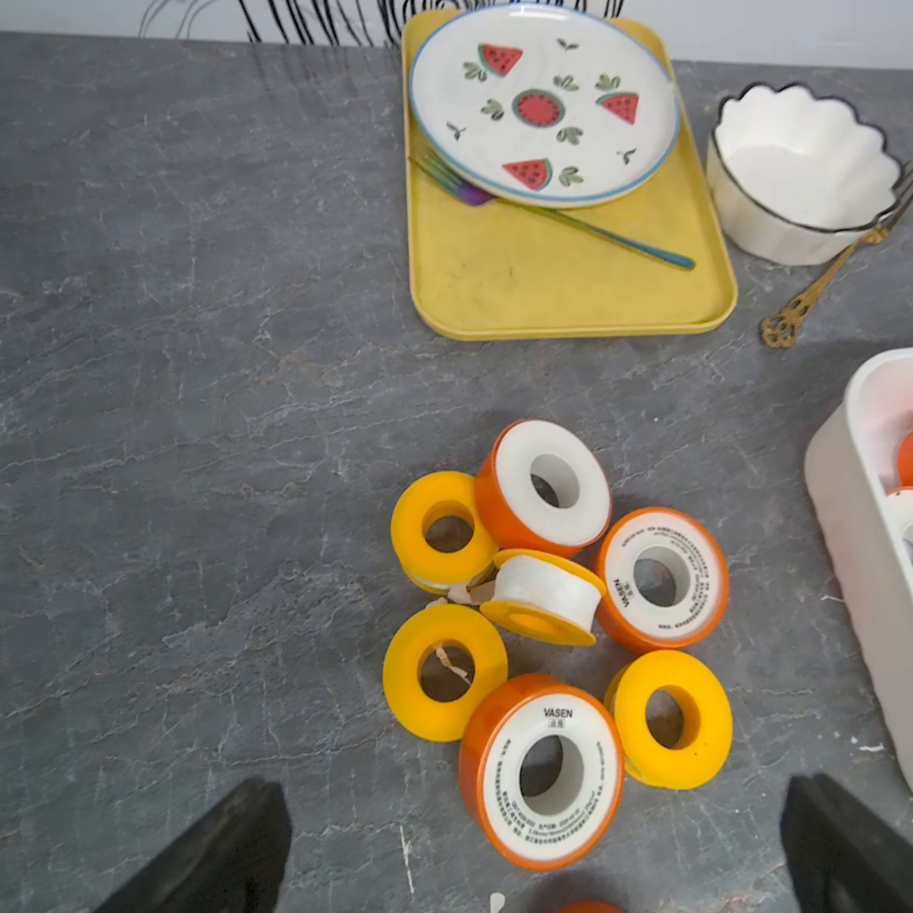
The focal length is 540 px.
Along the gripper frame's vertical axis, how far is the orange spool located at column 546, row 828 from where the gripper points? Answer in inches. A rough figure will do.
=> Down by 5 in.
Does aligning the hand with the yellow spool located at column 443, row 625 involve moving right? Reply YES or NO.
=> NO.
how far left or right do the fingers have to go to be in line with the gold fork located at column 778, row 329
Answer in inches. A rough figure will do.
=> Right by 7 in.
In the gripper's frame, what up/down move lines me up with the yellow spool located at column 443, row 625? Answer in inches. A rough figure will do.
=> Down by 3 in.
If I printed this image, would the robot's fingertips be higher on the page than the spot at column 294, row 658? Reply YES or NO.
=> NO.
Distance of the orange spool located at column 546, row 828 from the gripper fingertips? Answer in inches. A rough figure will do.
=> 6 in.
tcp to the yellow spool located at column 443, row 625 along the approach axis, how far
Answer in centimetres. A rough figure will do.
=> 15 cm.
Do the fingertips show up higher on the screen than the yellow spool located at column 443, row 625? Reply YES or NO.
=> NO.
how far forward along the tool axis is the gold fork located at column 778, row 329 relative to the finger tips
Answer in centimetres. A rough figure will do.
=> 32 cm.
